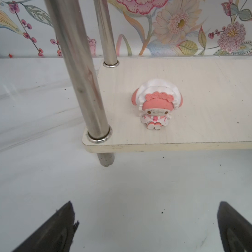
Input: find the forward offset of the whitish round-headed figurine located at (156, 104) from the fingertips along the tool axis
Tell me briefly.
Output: Around 100 millimeters to go.
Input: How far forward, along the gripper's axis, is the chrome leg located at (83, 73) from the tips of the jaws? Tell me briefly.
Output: About 73 millimeters along the axis.
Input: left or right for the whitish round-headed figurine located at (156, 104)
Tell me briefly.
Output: Going by the photo, right.
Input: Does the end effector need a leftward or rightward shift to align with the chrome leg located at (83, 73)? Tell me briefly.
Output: Left, I think.
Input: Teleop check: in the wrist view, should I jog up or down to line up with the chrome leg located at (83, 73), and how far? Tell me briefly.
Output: Shift 64 millimeters up to line up.
